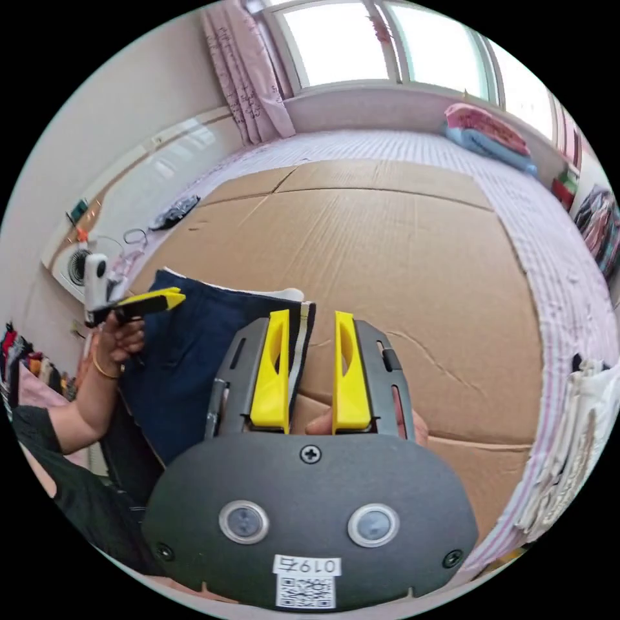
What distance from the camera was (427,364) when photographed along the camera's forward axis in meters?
0.24

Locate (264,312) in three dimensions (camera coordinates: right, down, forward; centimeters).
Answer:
(-7.9, -0.2, 32.6)

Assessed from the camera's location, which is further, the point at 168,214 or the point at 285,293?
the point at 168,214

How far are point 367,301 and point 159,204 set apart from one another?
2068 millimetres

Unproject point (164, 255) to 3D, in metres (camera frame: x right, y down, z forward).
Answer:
(-0.708, -0.285, 0.703)

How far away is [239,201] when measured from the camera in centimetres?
73.1

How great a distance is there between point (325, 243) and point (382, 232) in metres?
0.14

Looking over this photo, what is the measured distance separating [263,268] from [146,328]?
0.42 m

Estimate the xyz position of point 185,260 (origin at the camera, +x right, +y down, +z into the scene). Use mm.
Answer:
(-468, -202, 588)

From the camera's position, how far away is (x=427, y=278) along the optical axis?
30.7 centimetres

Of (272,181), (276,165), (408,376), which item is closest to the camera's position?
(408,376)

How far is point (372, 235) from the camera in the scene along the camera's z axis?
399 mm

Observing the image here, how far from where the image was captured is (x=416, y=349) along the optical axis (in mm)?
253

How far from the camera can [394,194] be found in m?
0.47

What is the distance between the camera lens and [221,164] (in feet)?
5.03

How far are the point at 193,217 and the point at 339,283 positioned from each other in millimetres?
993

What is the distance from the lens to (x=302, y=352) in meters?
0.27

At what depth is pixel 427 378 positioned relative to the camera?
22.7 centimetres

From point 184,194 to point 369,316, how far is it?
76.12 inches

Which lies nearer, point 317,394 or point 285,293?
point 317,394

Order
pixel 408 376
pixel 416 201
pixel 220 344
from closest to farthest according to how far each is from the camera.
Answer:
pixel 408 376, pixel 220 344, pixel 416 201

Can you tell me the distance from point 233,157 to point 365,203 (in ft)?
6.98

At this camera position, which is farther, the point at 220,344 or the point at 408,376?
the point at 220,344
